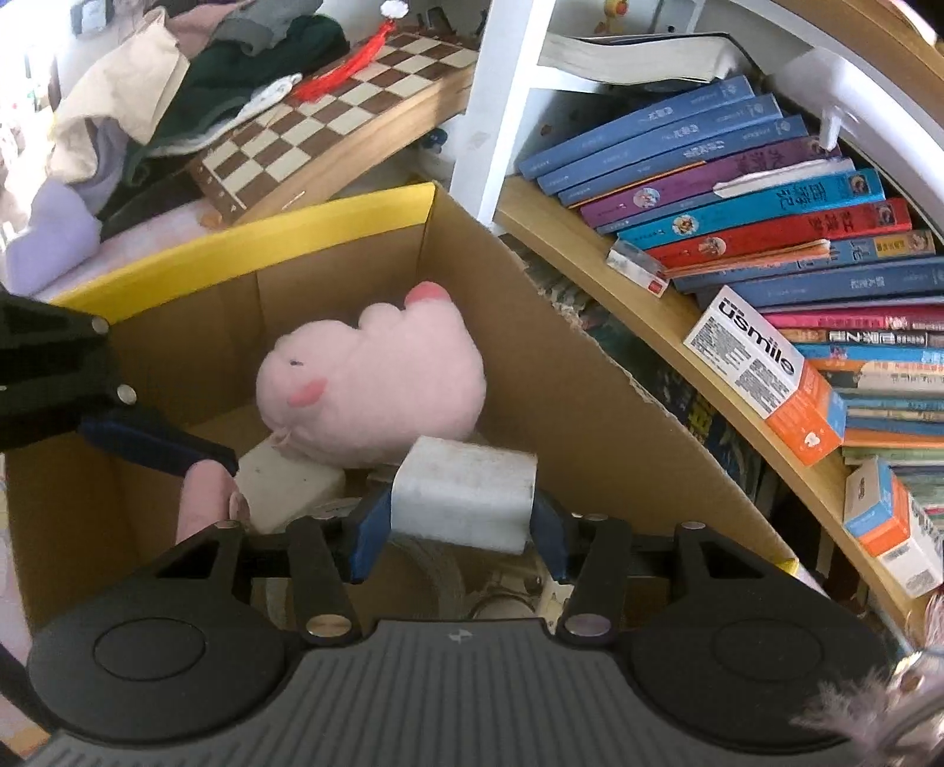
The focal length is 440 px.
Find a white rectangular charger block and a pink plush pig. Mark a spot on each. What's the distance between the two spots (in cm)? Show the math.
White rectangular charger block: pixel (466, 496), depth ≈ 13.7 cm
Pink plush pig: pixel (372, 384), depth ≈ 17.9 cm
Difference across the image ≈ 5.2 cm
Depth difference = 17.9 - 13.7 = 4.2 cm
Total distance = sqrt(difference across the image^2 + depth difference^2) = sqrt(5.2^2 + 4.2^2) = 6.7 cm
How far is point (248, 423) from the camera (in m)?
0.234
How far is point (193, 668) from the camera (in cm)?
4.0
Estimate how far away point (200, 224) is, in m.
0.337
